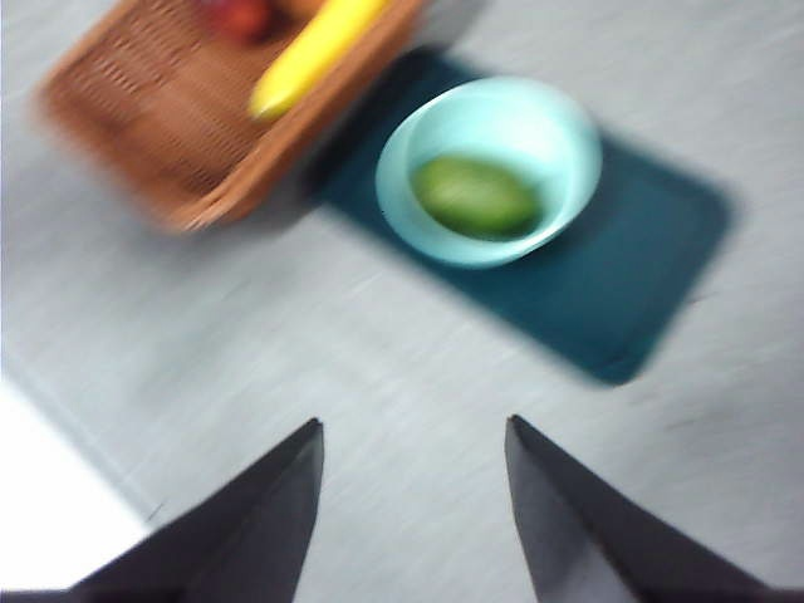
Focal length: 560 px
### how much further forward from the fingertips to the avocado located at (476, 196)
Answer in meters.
Close to 0.241 meters.

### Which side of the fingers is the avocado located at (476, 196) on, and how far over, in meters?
0.039 meters to the right, roughly.

